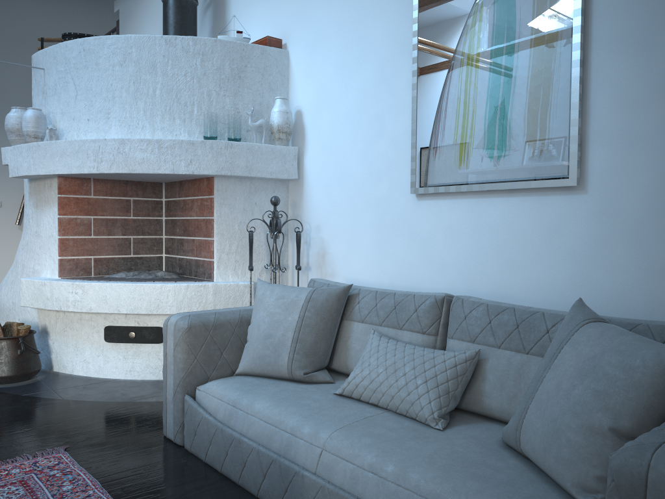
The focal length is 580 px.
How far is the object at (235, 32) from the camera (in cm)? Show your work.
Edges: (217, 36), (250, 37)
Real size ≈ 23.3 cm
Size in pixels = √((250 - 217)² + (37 - 36)²) = 33 px
Distance = focal length · real size / size in pixels = 580 · 23.3 / 33 = 409.5 cm
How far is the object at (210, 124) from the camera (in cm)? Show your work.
Edges: (210, 112), (210, 139)
Real size ≈ 18.0 cm
Size in pixels = 139 - 112 = 27 px
Distance = focal length · real size / size in pixels = 580 · 18.0 / 27 = 386.7 cm
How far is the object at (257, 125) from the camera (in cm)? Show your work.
Edges: (251, 107), (264, 143)
Real size ≈ 26.2 cm
Size in pixels = √((264 - 251)² + (143 - 107)²) = 38 px
Distance = focal length · real size / size in pixels = 580 · 26.2 / 38 = 399.9 cm
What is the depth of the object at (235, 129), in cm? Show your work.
Edges: (234, 114), (233, 141)
Real size ≈ 18.3 cm
Size in pixels = √((234 - 233)² + (141 - 114)²) = 27 px
Distance = focal length · real size / size in pixels = 580 · 18.3 / 27 = 393.1 cm
